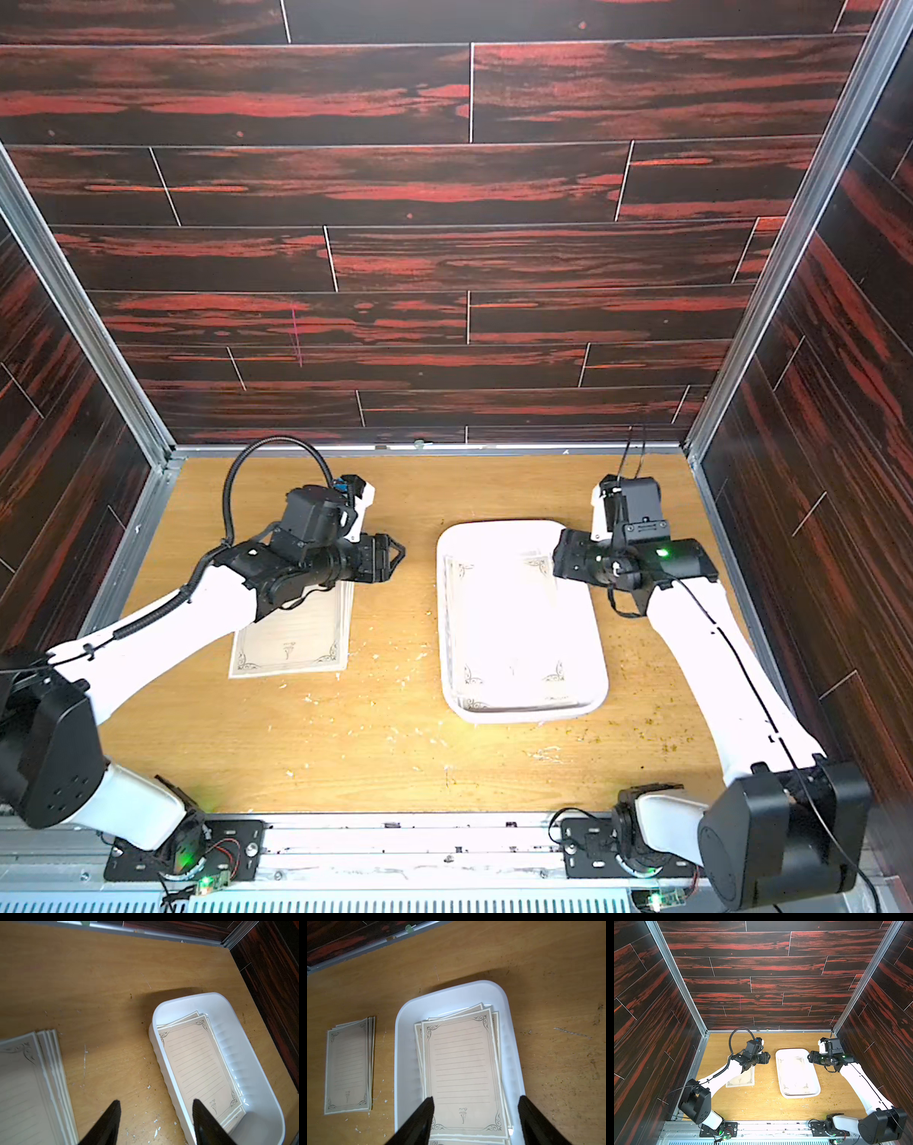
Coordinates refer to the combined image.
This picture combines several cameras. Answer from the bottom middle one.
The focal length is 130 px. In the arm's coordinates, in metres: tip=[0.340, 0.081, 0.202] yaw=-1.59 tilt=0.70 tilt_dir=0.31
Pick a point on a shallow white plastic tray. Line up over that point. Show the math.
Shallow white plastic tray: at (405, 1057)
Where the gripper would land: (496, 1074)
Offset right in the picture ≈ -0.195 m
Offset up in the picture ≈ 0.032 m
Picture right, in the arm's axes = (cos(yaw), sin(yaw)) = (cos(-1.59), sin(-1.59)) = (-0.019, -1.000)
Picture up, in the arm's axes = (-sin(yaw), cos(yaw)) = (1.000, -0.019)
Move = offset right · picture right + offset up · picture up = -0.195 · (-0.019, -1.000) + 0.032 · (1.000, -0.019) = (0.036, 0.194) m
Goal = tip + move = (0.340, 0.081) + (0.036, 0.194) = (0.376, 0.275) m
Length of the move = √(0.036² + 0.194²) = 0.197 m
Already lined up (within 0.02 m)? 0.197 ≥ 0.02, so no
